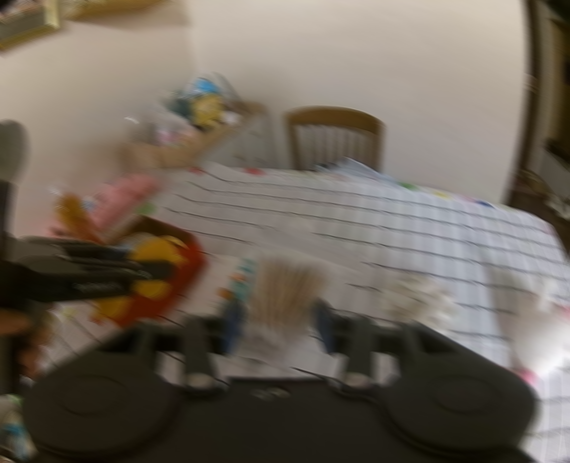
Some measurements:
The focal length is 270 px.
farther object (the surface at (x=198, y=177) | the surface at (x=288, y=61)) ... surface at (x=288, y=61)
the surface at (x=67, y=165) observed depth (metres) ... 0.633
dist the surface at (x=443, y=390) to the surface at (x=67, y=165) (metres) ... 0.985
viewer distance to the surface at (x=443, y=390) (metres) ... 0.047
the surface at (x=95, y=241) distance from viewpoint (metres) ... 0.507
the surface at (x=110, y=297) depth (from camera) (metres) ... 0.157
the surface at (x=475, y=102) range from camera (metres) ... 0.789
